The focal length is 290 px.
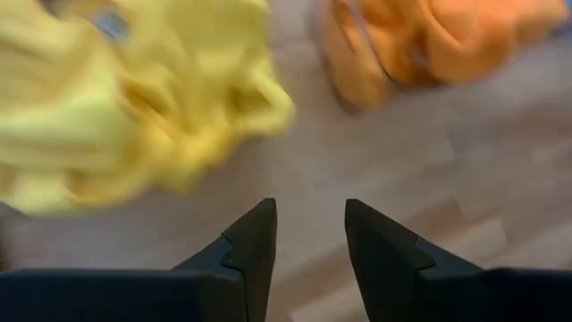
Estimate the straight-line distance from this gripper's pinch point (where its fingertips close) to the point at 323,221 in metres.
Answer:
0.206

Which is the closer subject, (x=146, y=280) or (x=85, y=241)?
(x=146, y=280)

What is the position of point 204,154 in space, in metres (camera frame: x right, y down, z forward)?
(-0.056, -0.006, 0.194)

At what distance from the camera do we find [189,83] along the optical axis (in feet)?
0.704

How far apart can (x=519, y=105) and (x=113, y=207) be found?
50.2 cm

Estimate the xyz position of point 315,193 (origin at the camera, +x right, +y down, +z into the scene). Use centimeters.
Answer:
(3.0, 3.2, 31.1)

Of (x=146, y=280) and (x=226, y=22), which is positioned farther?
(x=226, y=22)

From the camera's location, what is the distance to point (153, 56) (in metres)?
0.199

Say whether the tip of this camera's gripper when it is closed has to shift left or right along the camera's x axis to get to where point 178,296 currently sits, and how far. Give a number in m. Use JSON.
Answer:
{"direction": "left", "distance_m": 0.023}

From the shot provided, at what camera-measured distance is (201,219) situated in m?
0.283

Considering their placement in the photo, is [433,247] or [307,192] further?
[307,192]

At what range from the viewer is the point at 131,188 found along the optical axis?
0.177 metres

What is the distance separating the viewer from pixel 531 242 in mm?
365

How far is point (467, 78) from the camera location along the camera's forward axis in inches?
10.73

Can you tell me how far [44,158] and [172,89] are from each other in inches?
3.37

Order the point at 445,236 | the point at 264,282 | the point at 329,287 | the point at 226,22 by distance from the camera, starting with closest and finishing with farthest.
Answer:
the point at 264,282 < the point at 226,22 < the point at 329,287 < the point at 445,236

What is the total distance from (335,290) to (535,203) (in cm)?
29.3

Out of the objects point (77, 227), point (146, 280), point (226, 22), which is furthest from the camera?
point (77, 227)

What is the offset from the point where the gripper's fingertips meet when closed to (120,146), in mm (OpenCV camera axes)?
(-107, -29, 57)

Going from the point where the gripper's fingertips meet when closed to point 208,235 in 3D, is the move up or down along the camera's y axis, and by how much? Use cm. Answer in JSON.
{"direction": "down", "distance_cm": 5.1}

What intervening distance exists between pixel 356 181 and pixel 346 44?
0.143 metres

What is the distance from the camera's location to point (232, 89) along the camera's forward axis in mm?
228

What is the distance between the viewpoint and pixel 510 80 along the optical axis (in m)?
0.385

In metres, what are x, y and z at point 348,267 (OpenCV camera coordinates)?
(0.064, 0.112, 0.309)

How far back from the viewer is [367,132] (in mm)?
331

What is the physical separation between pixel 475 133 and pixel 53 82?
0.425m

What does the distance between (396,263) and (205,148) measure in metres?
0.155
